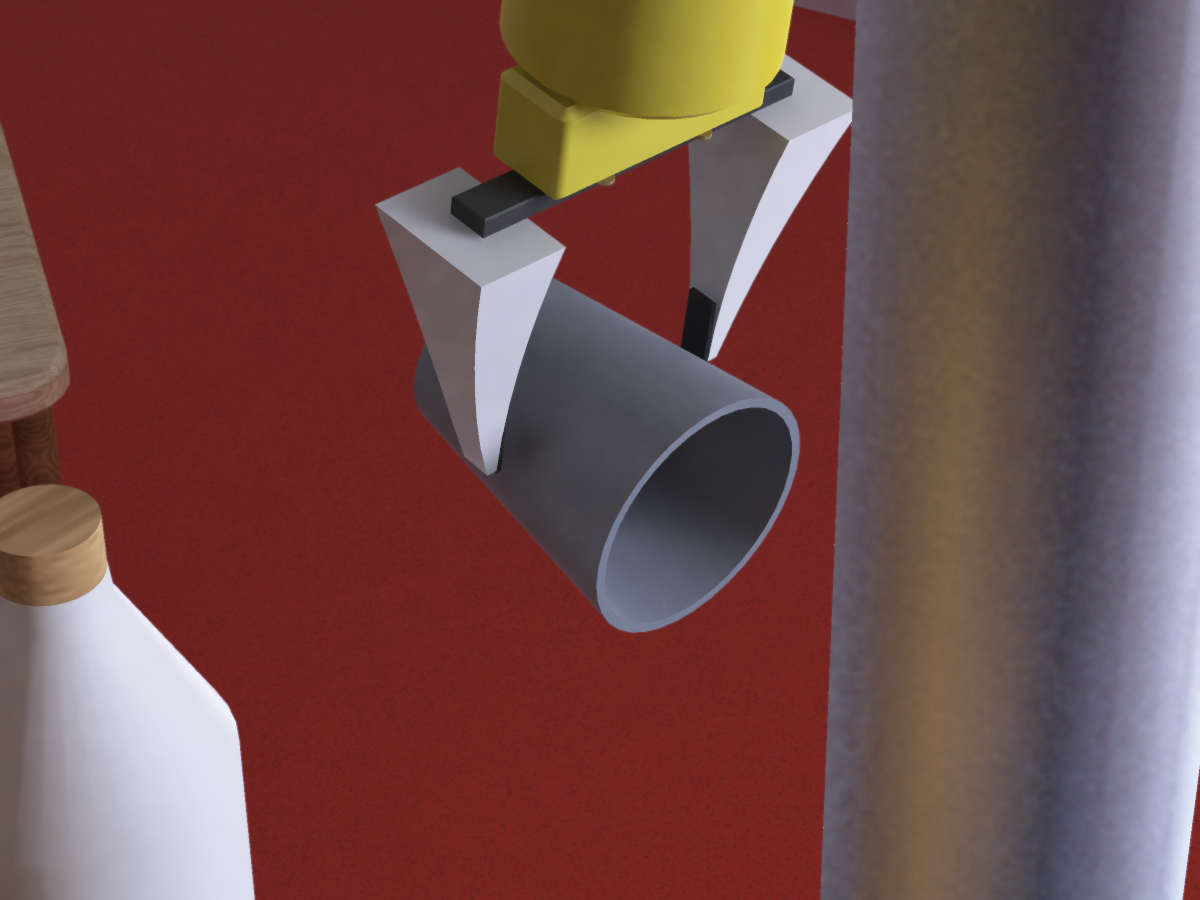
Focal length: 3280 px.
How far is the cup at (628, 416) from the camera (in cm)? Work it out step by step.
True size ≈ 6.5 cm
Edge pixels: (515, 518), (696, 356)
Size in the image = sqrt((696 - 515)^2 + (518 - 356)^2) = 243 px
Distance from the camera = focal length * true size / size in the image = 3280 * 6.5 / 243 = 87.7 cm
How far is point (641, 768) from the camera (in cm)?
251.2
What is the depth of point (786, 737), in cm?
253.9
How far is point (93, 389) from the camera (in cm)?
293.0
